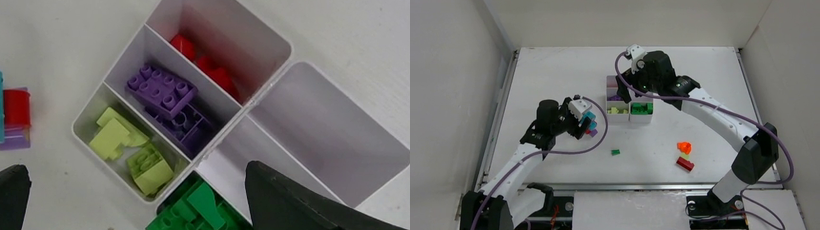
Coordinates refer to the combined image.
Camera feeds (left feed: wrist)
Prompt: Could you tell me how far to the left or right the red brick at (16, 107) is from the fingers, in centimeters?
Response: That's 11.1 cm left.

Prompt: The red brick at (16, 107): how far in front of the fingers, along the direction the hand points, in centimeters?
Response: Looks like 14.4 cm.

